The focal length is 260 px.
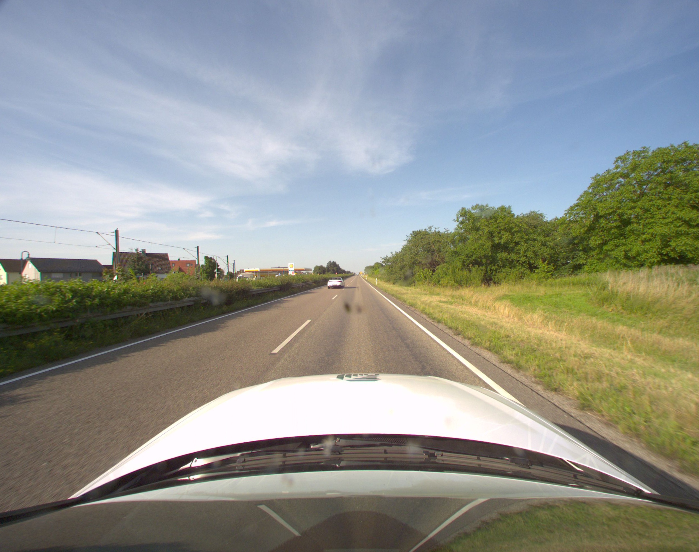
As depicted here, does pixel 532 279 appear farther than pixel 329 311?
Yes

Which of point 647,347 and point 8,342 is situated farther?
point 647,347

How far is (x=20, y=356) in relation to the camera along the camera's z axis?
15.4 ft

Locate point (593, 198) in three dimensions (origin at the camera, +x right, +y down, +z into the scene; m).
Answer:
(22.79, -7.17, 24.88)

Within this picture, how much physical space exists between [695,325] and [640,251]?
21772mm

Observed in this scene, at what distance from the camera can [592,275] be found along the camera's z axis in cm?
2565

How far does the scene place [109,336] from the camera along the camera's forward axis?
20.9 ft

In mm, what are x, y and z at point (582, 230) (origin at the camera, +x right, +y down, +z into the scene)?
(22702, -4296, 26068)

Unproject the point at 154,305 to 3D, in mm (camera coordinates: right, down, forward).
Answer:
(-6320, 961, 8252)

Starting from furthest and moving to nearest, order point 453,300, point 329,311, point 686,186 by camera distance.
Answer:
point 686,186 > point 453,300 > point 329,311

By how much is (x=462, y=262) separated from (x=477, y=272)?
3963mm

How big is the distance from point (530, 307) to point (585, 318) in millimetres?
3202

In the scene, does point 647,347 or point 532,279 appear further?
point 532,279

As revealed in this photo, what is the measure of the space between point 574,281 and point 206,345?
28.5 m

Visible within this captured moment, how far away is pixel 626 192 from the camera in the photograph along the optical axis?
22993 millimetres

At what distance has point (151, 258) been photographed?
60.1 metres

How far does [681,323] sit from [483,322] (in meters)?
7.03

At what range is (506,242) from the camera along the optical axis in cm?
3027

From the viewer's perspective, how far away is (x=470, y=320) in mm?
8580

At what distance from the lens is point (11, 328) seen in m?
4.93

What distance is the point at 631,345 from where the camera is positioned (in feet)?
24.7

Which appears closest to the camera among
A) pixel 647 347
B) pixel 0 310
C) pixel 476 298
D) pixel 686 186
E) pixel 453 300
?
pixel 0 310

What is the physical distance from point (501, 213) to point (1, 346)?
3743 cm
